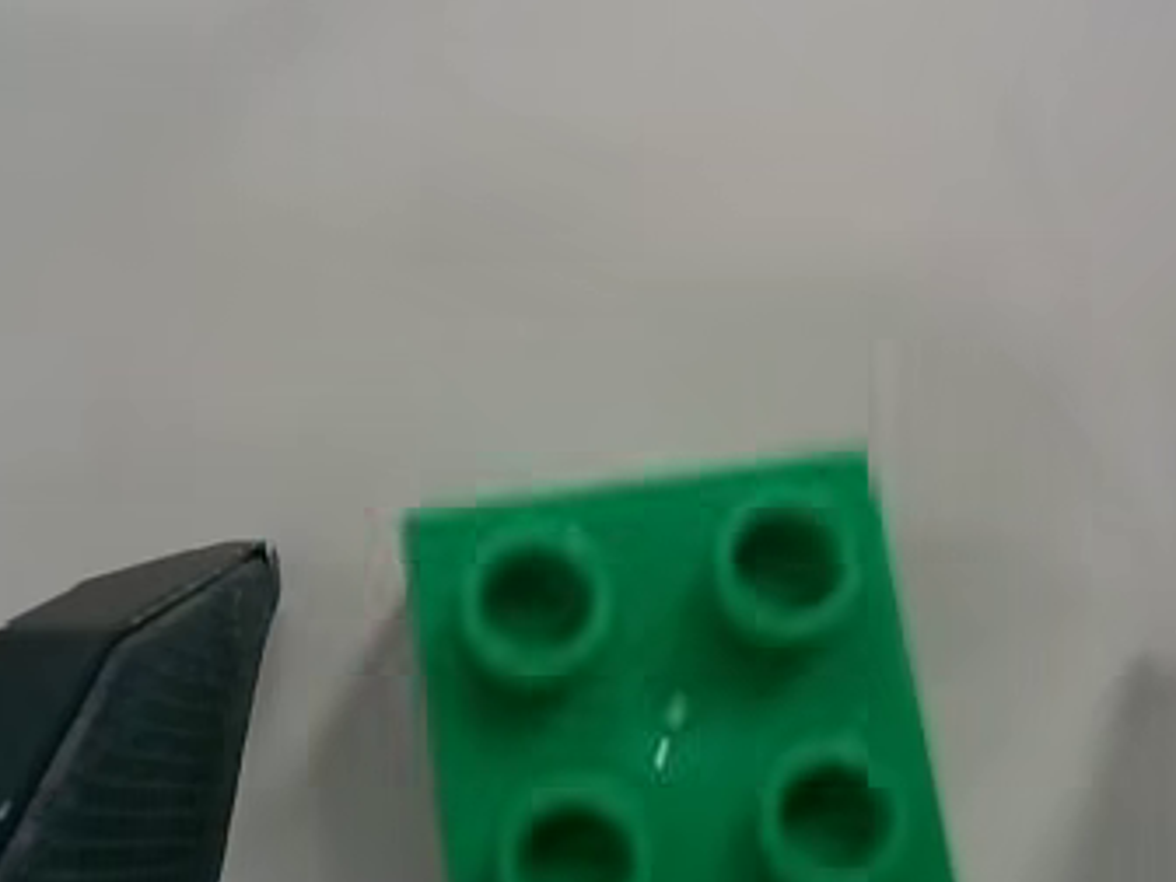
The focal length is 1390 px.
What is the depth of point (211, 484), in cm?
11.1
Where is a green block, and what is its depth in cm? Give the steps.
Location: (687, 789)
Endpoints: (435, 765), (914, 697)
Apparent size = sqrt((914 - 435)^2 + (765 - 697)^2) = 484 px
Real size: about 3.1 cm
Distance = focal length * real size / apparent size = 1390 * 3.1 / 484 = 8.9 cm
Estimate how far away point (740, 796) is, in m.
0.09
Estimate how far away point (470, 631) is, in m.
0.09
